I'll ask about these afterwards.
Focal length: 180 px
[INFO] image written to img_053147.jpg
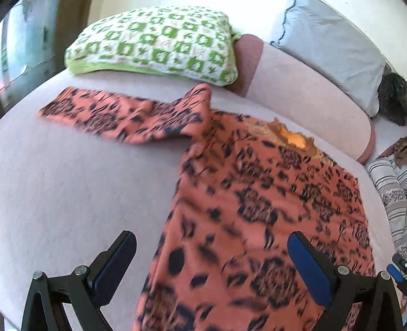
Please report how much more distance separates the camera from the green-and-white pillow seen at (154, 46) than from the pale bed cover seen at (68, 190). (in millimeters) ~191 mm.
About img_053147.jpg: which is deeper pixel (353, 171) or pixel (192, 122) Pixel (353, 171).
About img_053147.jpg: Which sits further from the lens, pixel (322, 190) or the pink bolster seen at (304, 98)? The pink bolster seen at (304, 98).
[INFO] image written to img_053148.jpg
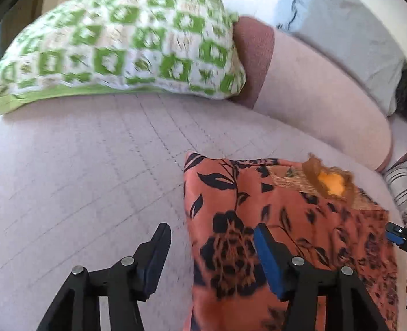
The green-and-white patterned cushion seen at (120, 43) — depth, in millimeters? ~198 mm.
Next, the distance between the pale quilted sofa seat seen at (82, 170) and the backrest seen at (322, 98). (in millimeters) ~553 mm.
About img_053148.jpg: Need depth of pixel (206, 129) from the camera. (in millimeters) ~289 mm.
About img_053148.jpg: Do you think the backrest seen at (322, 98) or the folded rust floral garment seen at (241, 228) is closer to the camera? The folded rust floral garment.
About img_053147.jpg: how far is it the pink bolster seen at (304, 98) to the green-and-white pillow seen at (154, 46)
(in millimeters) ~541 mm.
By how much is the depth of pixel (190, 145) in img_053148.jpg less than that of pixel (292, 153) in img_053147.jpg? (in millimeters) 130 mm.
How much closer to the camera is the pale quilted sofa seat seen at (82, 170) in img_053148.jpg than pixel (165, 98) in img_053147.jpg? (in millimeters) 223 mm.
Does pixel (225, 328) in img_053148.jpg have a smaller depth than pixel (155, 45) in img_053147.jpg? Yes.
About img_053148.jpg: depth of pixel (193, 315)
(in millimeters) ~104 mm.
